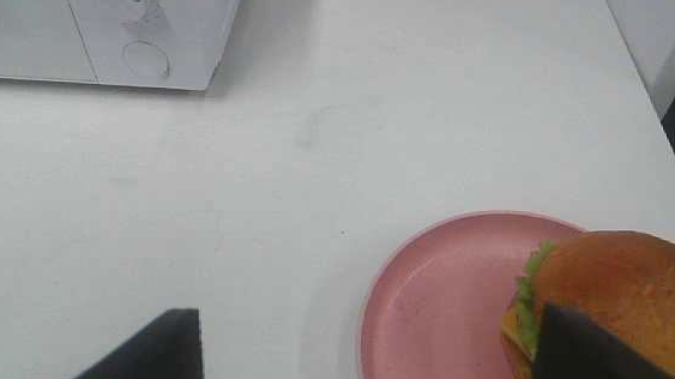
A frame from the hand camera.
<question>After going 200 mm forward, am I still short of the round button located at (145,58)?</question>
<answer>yes</answer>
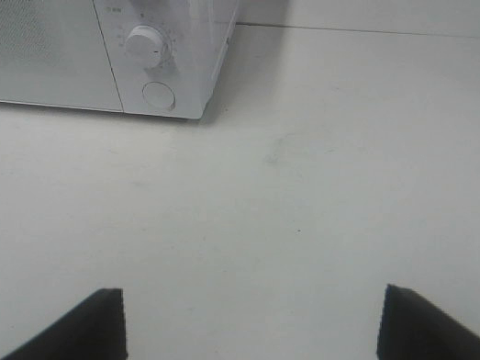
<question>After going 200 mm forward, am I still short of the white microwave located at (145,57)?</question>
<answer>yes</answer>
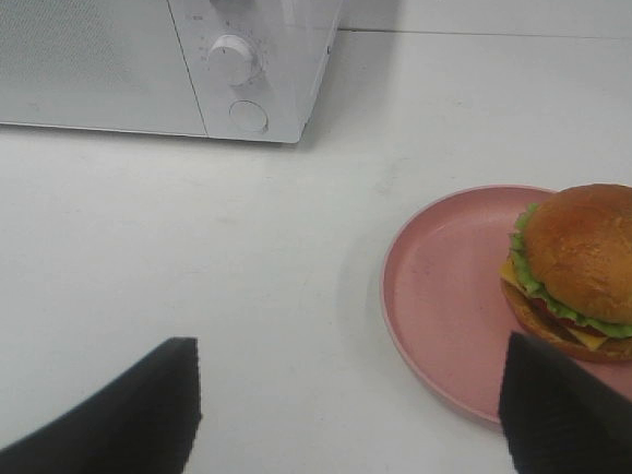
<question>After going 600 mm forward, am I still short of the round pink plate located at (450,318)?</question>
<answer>no</answer>
